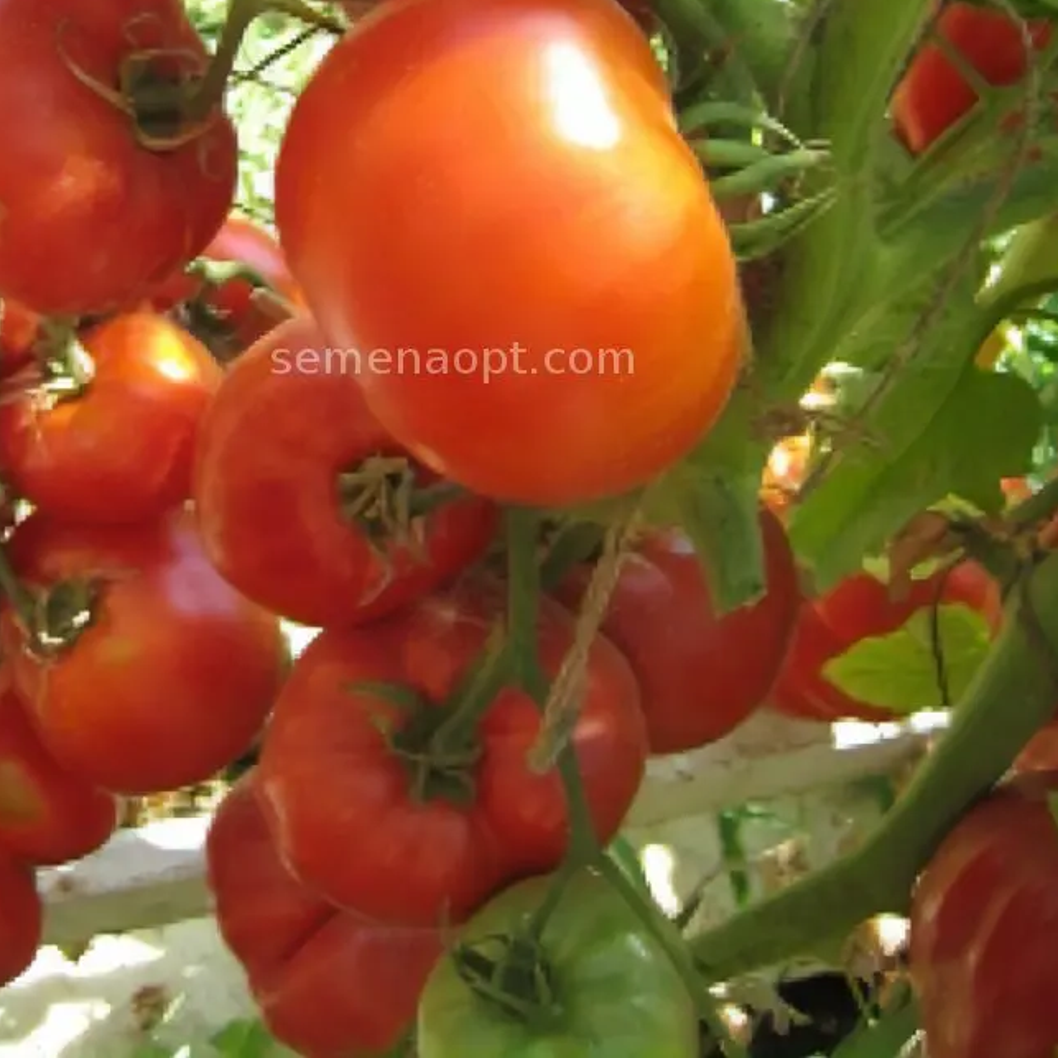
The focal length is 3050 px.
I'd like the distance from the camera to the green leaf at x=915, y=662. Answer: 86.8 cm
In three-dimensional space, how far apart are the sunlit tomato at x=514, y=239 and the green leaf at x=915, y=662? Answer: 40.0 cm
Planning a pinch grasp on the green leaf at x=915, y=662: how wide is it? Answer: 2.5 cm
